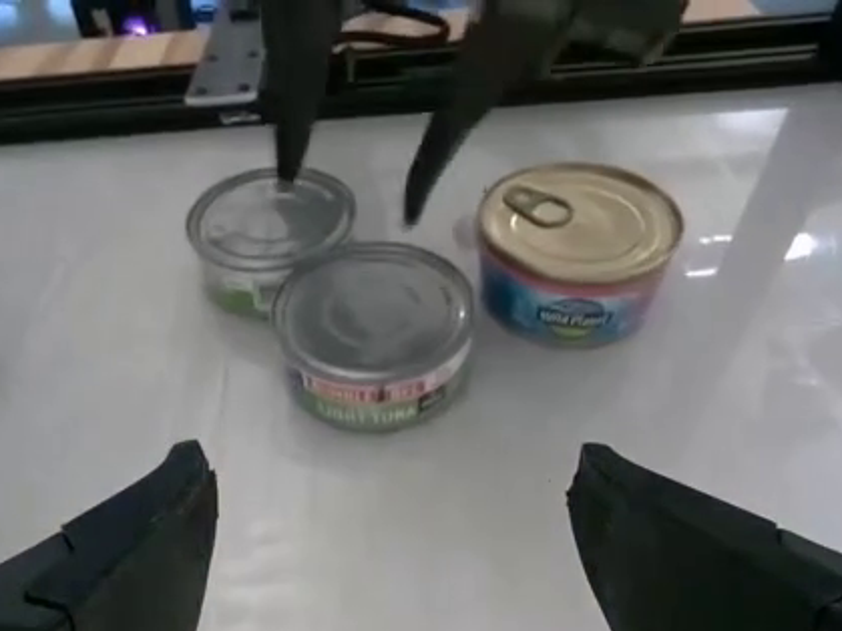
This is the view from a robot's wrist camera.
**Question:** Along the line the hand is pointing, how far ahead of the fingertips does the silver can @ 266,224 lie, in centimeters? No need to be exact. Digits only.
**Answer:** 23

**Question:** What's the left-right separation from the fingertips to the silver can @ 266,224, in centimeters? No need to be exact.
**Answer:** left: 4

